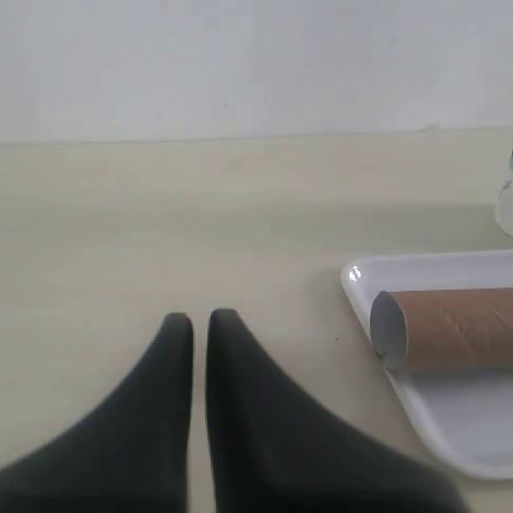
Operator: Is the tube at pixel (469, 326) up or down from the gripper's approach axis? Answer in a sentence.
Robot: For pointing at the tube at pixel (469, 326), the required vertical shift in the end effector's frame is down.
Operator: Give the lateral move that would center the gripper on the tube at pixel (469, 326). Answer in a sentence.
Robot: Centering the tool tip on the tube at pixel (469, 326) calls for a sideways translation of 15.1 centimetres right.
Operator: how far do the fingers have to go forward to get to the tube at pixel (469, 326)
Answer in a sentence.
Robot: The forward distance from the fingertips along the tool axis to the tube at pixel (469, 326) is 16.2 centimetres.
